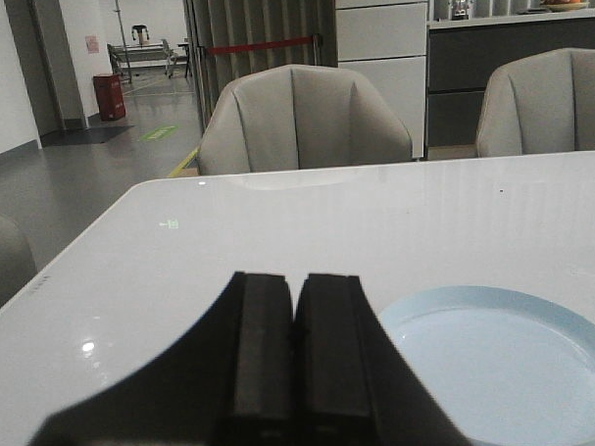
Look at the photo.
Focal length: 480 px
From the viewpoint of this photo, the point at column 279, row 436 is 7.1 centimeters away.
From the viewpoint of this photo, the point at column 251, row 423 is 7.1 centimeters away.
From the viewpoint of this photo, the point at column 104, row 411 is 6.6 centimeters away.
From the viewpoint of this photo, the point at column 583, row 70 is 101.5 centimeters away.
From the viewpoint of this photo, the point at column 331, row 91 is 111.7 centimeters away.
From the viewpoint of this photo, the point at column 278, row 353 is 8.6 centimeters away.
